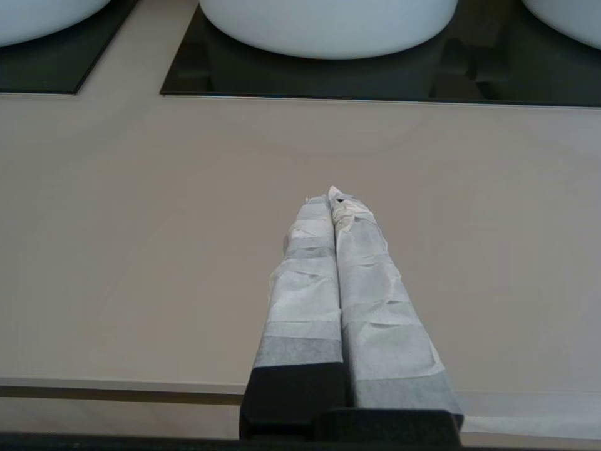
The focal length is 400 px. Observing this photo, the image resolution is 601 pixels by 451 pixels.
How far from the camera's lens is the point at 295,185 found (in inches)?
11.56

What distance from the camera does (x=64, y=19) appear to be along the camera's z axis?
43.4 cm

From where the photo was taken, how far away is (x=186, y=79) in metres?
0.377

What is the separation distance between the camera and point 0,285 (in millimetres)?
245

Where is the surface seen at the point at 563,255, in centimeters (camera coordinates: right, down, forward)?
(16.7, 1.9, 25.5)

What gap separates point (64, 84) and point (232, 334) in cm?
30.6

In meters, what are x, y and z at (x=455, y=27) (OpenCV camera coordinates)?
(0.166, -0.212, 0.430)

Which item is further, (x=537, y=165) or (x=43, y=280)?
(x=537, y=165)

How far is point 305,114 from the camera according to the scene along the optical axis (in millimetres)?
344

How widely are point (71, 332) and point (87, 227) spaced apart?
78 millimetres

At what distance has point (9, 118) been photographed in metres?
0.345

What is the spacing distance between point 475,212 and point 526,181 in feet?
0.176

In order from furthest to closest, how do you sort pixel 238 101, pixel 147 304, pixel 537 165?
pixel 238 101, pixel 537 165, pixel 147 304

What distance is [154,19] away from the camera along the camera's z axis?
451mm

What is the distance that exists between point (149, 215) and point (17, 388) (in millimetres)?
123

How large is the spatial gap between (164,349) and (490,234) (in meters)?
0.214

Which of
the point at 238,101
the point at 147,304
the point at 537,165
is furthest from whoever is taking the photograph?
the point at 238,101

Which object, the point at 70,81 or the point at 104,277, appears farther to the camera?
the point at 70,81

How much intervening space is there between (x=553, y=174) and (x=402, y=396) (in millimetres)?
294

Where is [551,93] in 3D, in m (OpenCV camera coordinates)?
(0.223, -0.117, 0.357)

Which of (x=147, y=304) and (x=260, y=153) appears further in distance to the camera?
(x=260, y=153)

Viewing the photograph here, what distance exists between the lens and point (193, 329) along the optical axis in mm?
226

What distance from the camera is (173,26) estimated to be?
44.0 centimetres
